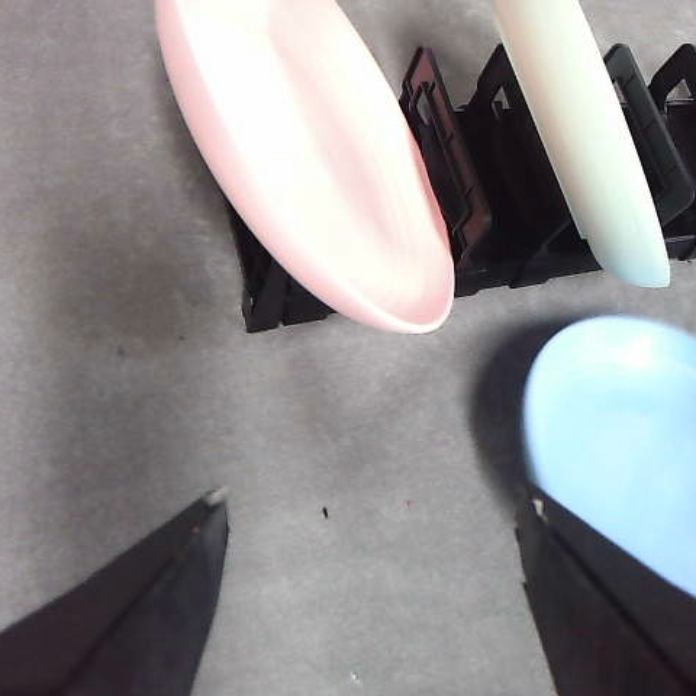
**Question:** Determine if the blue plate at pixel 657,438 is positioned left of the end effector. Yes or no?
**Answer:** No.

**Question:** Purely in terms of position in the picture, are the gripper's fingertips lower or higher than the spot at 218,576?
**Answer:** Higher.

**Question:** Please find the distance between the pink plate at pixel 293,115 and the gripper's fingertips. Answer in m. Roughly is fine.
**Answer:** Roughly 0.20 meters.

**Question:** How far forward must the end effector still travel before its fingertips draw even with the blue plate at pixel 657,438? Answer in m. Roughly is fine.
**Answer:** Roughly 0.24 meters.

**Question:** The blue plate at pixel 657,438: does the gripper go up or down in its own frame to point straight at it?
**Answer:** Down.

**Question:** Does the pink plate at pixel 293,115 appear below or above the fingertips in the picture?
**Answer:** Above.

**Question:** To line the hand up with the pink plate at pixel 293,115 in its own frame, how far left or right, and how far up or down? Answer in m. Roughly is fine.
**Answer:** Left by 0.03 meters / up by 0.07 meters.

